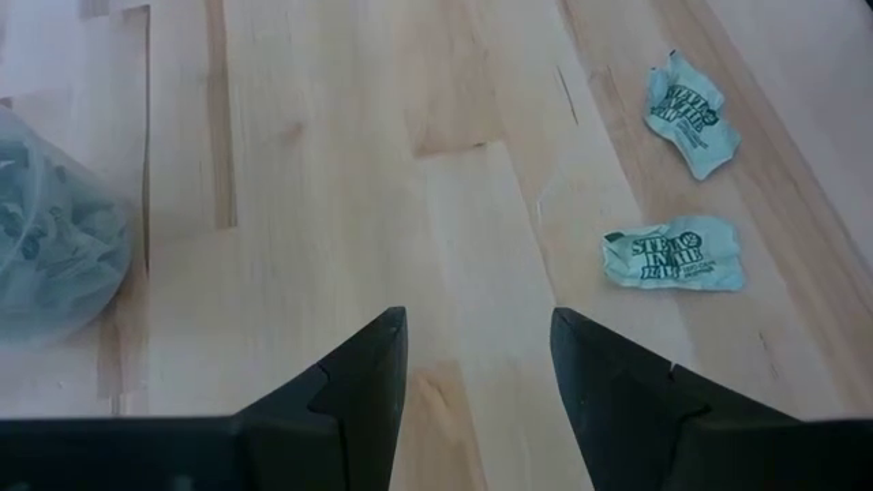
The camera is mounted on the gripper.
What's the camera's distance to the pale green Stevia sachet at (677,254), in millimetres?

approx. 177 mm

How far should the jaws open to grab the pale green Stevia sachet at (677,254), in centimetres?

approx. 2.8 cm

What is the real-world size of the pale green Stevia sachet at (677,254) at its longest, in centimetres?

approx. 5.5 cm

